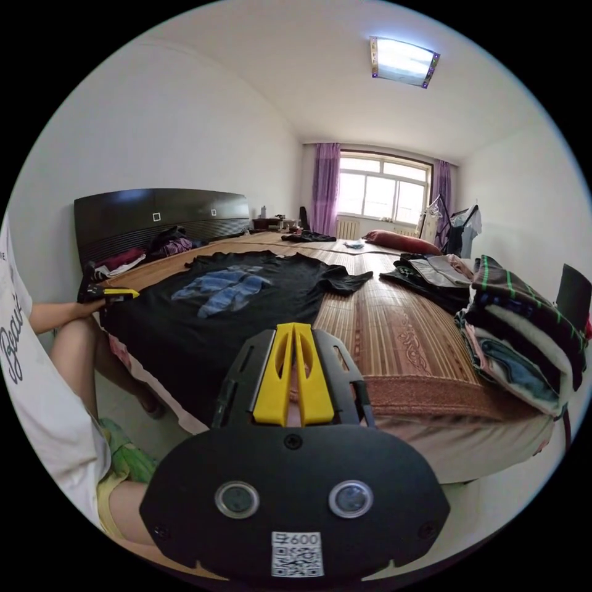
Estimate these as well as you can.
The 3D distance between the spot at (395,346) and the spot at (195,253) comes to 139.4 cm.
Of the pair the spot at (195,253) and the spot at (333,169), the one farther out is the spot at (333,169).
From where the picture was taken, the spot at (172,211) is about 144.2 cm away.
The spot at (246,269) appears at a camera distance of 86.0 cm.
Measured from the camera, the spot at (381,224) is 461.9 cm away.
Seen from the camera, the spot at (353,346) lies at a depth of 36.8 cm.
